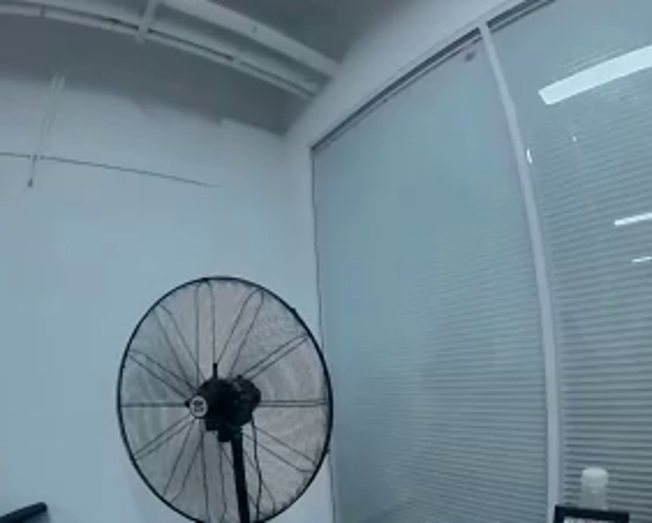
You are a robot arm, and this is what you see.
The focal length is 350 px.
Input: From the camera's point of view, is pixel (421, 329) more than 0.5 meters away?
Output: yes
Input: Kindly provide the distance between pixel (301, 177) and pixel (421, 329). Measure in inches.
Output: I get 45.1 inches.
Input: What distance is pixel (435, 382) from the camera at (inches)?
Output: Its depth is about 43.9 inches.
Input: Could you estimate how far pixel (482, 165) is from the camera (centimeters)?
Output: 113.6 centimeters or so.
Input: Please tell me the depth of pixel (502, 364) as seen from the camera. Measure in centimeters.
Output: About 94.0 centimeters from the camera.
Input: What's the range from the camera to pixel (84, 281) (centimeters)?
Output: About 132.0 centimeters.
